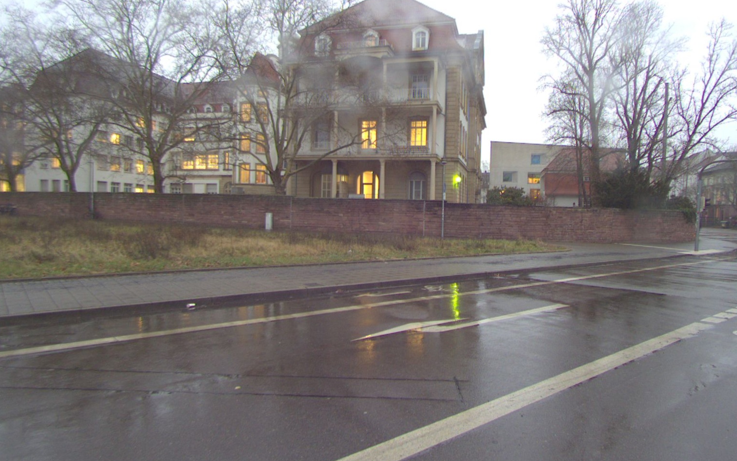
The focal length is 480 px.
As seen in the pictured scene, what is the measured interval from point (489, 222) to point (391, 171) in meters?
15.4

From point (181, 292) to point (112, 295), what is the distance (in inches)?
43.4

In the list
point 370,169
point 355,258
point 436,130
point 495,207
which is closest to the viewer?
point 355,258

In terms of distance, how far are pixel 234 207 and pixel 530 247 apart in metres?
21.6

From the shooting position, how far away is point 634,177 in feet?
103

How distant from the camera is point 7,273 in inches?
367

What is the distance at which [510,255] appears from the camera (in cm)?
1815

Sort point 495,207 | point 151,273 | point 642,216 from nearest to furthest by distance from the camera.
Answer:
point 151,273 → point 495,207 → point 642,216

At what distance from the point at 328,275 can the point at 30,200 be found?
1778 inches

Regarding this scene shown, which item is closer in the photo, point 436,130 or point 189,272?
point 189,272

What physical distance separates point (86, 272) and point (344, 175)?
34.5 metres

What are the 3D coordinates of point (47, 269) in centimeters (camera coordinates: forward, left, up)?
(980, 648, -76)

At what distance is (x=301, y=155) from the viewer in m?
43.3

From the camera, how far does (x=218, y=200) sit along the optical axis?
34855 mm

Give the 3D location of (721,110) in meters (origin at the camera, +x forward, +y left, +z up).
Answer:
(31.90, -23.97, 7.79)

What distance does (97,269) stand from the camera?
10312 mm

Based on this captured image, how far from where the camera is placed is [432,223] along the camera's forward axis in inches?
1205

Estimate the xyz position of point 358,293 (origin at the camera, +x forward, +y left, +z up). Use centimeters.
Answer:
(994, 19, -126)

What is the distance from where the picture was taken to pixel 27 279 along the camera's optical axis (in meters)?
9.27

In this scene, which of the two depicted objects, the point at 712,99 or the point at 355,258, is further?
the point at 712,99

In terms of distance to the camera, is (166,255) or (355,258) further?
(355,258)

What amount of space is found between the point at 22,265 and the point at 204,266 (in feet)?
11.7

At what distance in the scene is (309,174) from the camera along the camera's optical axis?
46.4 metres
